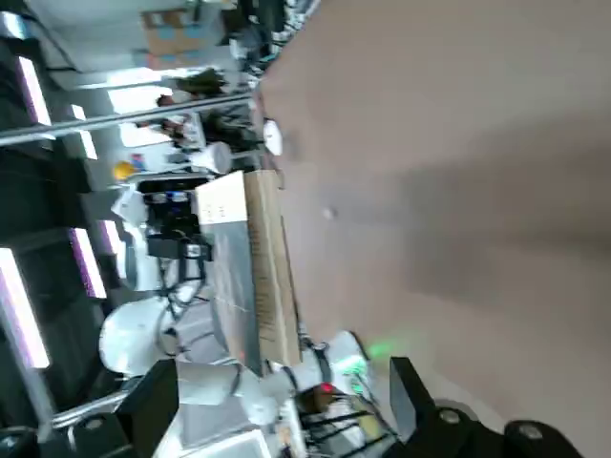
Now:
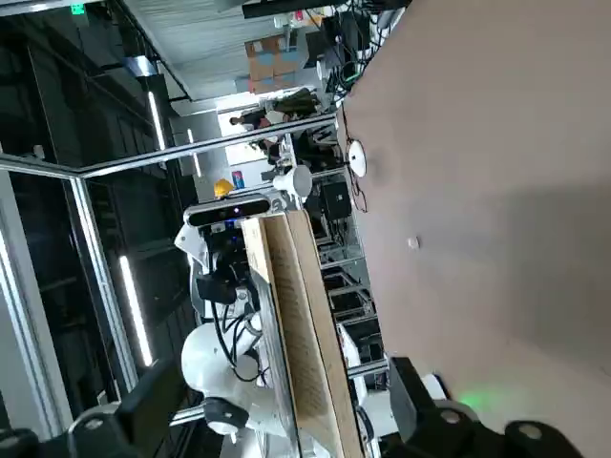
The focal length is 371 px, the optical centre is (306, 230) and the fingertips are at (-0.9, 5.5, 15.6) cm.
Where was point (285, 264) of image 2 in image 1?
[253, 212]
